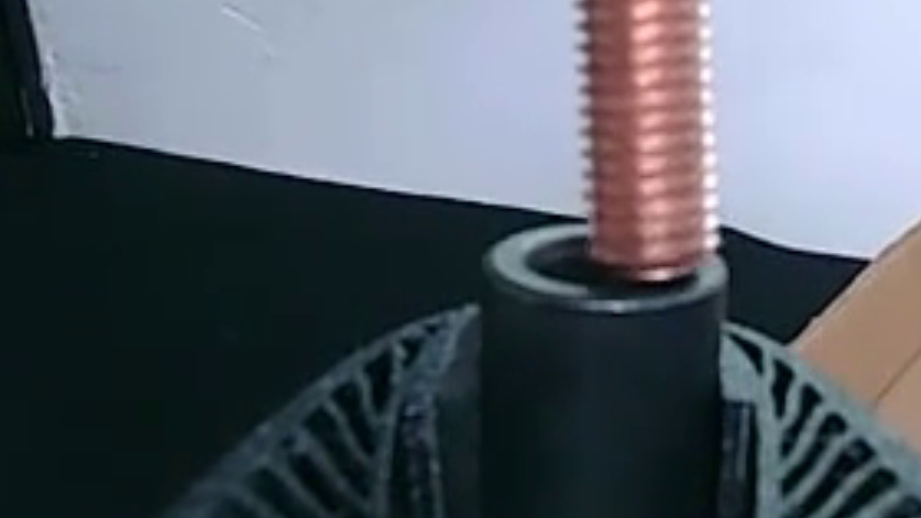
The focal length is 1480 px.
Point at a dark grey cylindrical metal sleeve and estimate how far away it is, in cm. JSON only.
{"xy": [599, 367], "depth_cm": 11.1}
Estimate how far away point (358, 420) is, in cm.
10.8
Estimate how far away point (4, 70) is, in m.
0.74
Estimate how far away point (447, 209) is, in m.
0.63
